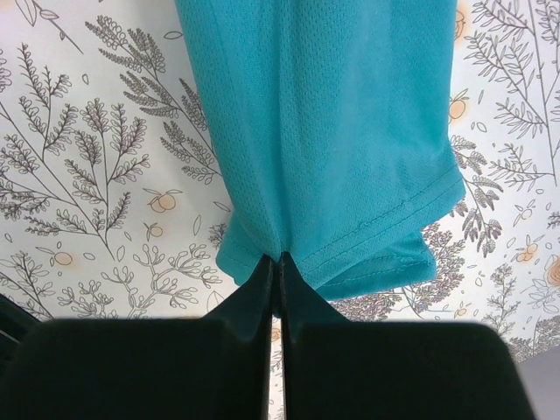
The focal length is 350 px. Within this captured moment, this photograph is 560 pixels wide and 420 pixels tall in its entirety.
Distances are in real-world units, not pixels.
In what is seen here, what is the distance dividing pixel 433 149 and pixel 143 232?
16.8 centimetres

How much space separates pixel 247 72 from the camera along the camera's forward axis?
0.461 ft

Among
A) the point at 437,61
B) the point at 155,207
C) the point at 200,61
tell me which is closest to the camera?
the point at 200,61

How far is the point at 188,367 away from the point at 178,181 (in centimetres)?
16.0

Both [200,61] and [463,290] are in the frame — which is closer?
[200,61]

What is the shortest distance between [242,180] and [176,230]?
7.4 cm

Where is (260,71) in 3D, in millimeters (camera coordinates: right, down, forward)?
(-8, -60, 144)

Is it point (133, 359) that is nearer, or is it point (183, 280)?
point (133, 359)

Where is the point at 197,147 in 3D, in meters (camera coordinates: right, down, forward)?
(-0.042, -0.034, 0.174)

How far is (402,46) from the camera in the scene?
15.9 centimetres

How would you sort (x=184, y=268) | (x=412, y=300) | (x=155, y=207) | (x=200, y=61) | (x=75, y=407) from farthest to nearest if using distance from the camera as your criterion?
(x=412, y=300) → (x=184, y=268) → (x=155, y=207) → (x=200, y=61) → (x=75, y=407)

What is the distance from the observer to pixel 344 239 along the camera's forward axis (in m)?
0.182

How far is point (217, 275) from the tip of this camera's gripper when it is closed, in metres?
0.081

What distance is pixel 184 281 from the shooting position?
0.709 feet

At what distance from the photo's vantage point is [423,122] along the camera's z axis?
0.586 feet

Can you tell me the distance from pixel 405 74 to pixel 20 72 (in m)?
0.172

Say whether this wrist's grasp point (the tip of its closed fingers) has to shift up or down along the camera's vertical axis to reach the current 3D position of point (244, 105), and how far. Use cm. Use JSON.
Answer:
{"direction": "up", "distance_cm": 6.3}

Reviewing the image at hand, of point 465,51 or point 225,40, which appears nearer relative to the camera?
point 225,40

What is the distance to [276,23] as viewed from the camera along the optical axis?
14.0 cm

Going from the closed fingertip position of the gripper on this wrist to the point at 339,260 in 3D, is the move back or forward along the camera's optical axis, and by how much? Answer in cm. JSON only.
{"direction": "forward", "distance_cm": 3.3}

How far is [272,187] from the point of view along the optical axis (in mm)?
154

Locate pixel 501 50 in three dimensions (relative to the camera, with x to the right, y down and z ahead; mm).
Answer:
(114, -84, 175)

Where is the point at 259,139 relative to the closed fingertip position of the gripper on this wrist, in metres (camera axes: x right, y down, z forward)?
(-0.008, -0.051, -0.002)

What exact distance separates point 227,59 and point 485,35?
0.131 metres

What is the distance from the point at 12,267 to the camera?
0.625 feet

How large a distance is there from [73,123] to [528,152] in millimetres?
254

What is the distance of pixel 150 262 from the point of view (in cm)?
20.4
